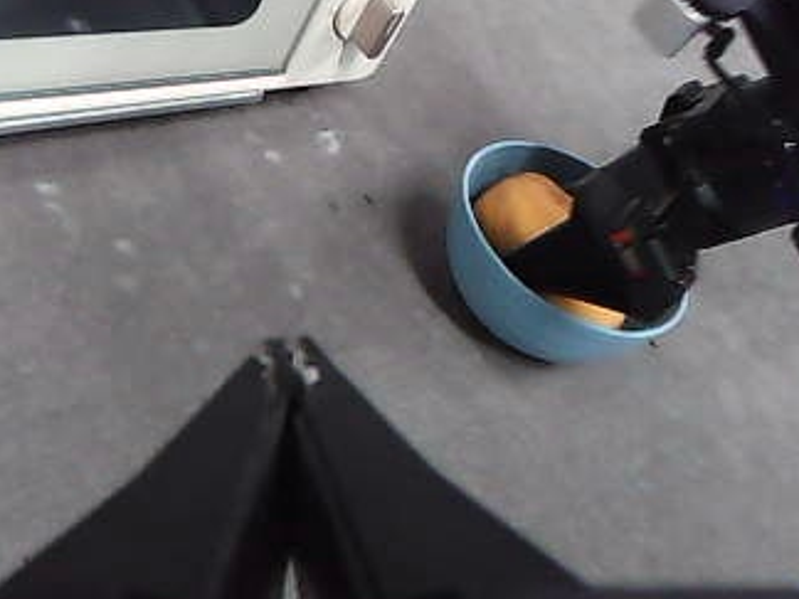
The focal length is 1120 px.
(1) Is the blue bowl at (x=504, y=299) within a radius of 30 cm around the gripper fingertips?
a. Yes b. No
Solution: b.
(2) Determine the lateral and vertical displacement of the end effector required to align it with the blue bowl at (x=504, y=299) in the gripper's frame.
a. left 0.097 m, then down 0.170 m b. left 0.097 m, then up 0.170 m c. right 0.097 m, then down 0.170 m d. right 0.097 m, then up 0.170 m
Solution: c.
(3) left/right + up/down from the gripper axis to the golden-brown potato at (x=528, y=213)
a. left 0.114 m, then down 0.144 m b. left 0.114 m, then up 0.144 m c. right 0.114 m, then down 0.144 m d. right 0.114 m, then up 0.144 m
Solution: c.
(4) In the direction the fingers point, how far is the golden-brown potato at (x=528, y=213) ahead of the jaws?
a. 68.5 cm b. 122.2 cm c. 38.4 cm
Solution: c.
